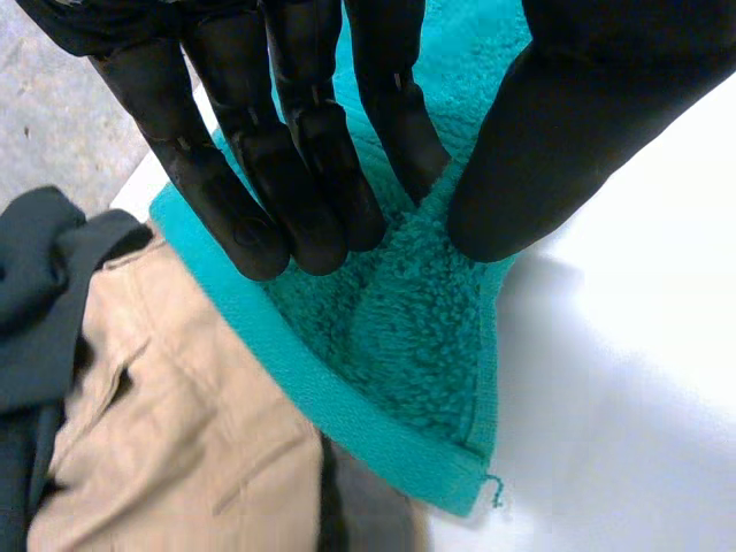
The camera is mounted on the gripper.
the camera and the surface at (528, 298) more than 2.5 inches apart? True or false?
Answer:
true
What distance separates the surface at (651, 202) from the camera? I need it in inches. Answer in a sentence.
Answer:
The surface at (651, 202) is at a depth of 4.9 inches.
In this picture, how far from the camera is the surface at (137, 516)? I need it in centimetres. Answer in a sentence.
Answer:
The surface at (137, 516) lies at roughly 16.2 centimetres from the camera.
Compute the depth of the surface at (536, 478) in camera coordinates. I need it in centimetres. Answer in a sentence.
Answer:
Along the camera's viewing axis, the surface at (536, 478) is 11.1 centimetres out.
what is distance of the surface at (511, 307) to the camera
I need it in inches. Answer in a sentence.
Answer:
The surface at (511, 307) is at a depth of 5.1 inches.
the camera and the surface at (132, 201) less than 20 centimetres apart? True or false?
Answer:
false
